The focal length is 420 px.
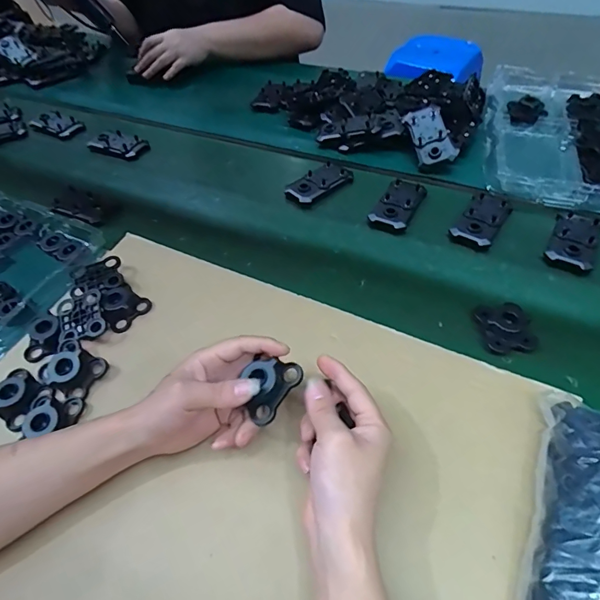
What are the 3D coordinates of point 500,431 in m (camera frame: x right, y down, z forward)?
(0.178, 0.117, 0.370)

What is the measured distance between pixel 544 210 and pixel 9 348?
69.2 cm

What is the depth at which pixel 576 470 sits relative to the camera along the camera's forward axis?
0.313 m

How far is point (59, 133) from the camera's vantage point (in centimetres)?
78.9

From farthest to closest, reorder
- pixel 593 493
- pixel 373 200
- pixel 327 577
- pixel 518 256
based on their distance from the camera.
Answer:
pixel 373 200, pixel 518 256, pixel 593 493, pixel 327 577

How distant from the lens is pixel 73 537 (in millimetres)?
341

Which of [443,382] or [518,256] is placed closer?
[443,382]

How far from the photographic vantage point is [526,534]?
0.318 meters

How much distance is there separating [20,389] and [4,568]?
0.510ft

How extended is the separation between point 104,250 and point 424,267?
1.381 ft

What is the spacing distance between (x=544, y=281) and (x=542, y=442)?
22.7cm

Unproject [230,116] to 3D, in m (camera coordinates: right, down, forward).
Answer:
(-0.140, -0.369, 0.837)

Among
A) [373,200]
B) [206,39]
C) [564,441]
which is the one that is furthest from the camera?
[206,39]

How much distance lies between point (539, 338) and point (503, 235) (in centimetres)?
16.4

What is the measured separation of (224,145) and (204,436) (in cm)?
53.4

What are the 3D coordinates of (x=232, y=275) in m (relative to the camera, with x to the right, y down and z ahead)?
(-0.082, -0.030, 0.503)

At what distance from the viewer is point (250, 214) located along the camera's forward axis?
62.8 cm

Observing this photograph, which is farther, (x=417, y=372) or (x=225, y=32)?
(x=225, y=32)

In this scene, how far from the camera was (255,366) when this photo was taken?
358 millimetres

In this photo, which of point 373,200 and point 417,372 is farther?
point 373,200

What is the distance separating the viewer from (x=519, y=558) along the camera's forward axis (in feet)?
1.014

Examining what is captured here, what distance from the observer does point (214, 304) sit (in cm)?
48.6

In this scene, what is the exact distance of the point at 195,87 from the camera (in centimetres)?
88.7
